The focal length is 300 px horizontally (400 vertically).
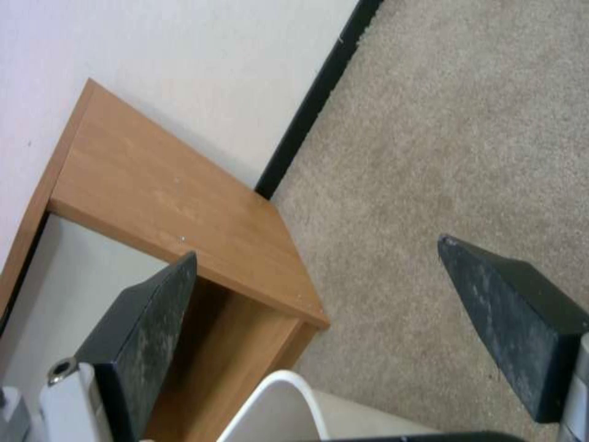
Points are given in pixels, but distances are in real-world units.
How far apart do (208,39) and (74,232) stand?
416 millimetres

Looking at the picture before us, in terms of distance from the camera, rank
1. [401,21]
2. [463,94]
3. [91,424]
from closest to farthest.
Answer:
[91,424] < [463,94] < [401,21]

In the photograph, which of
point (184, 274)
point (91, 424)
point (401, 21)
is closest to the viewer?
point (91, 424)

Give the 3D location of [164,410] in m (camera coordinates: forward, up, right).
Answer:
(0.670, -0.318, -0.298)

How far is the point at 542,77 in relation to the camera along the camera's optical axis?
0.416 meters

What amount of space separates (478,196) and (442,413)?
23.2 centimetres

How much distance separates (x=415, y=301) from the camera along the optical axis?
0.462 meters

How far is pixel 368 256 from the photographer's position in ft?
1.795

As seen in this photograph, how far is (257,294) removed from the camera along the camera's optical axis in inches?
17.80

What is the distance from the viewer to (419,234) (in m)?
0.485

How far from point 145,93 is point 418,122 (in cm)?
53.5

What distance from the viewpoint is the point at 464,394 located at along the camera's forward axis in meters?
0.376

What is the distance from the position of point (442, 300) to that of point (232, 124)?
0.518 m

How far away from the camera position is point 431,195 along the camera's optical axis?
491 millimetres

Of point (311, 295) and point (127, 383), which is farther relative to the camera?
point (311, 295)

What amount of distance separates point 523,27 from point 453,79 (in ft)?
0.343

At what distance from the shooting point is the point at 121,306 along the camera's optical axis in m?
0.088

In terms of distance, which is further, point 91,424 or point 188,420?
point 188,420

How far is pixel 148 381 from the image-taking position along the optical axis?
0.086 m

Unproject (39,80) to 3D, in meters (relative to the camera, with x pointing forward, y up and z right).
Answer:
(0.530, 0.189, -0.458)

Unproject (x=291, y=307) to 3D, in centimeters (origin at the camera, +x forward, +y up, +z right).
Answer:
(49.5, -10.6, -0.9)

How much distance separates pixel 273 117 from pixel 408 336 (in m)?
0.484

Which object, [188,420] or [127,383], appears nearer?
[127,383]
